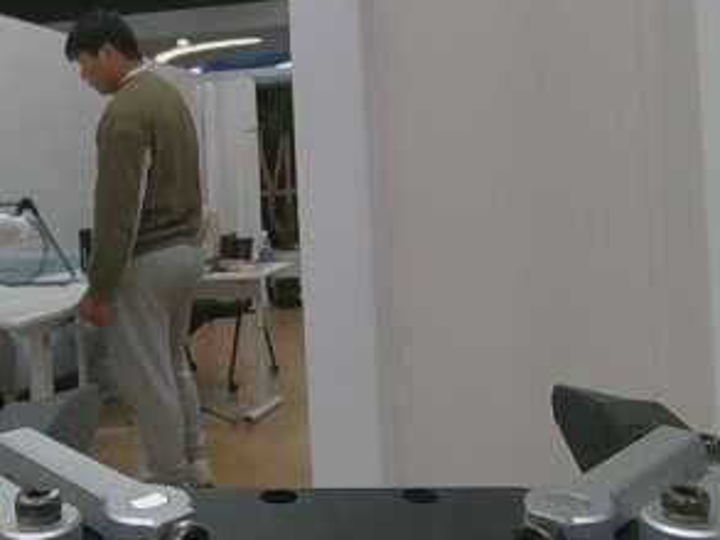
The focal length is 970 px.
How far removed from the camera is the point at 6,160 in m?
4.991

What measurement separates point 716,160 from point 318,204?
0.339 meters

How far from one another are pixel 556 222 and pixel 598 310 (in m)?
0.067

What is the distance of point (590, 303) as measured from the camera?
696mm

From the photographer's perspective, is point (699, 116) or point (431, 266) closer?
point (699, 116)

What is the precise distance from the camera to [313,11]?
70.2 cm

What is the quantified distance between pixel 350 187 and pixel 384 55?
0.330 ft

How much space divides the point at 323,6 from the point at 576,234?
24.4 cm

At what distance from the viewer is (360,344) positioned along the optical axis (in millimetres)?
715

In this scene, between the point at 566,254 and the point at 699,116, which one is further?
the point at 566,254

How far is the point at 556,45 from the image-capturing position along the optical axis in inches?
26.81

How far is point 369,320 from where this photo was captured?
2.334 feet

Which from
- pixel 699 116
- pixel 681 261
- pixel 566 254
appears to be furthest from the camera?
pixel 566 254

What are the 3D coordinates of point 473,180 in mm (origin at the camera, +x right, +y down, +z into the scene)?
(80, -66, 702)

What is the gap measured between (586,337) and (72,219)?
16.710 ft

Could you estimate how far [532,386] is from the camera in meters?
0.712

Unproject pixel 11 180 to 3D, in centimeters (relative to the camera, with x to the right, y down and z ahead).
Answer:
(-186.3, -48.0, 501.8)

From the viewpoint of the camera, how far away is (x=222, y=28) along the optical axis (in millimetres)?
6444

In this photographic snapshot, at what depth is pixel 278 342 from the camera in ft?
20.156

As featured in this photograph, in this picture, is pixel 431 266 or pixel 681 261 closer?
pixel 681 261

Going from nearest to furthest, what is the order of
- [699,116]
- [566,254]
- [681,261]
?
1. [699,116]
2. [681,261]
3. [566,254]

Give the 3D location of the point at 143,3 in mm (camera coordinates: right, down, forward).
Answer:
(-1523, -1881, 6593)

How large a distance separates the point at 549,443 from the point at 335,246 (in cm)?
20.7
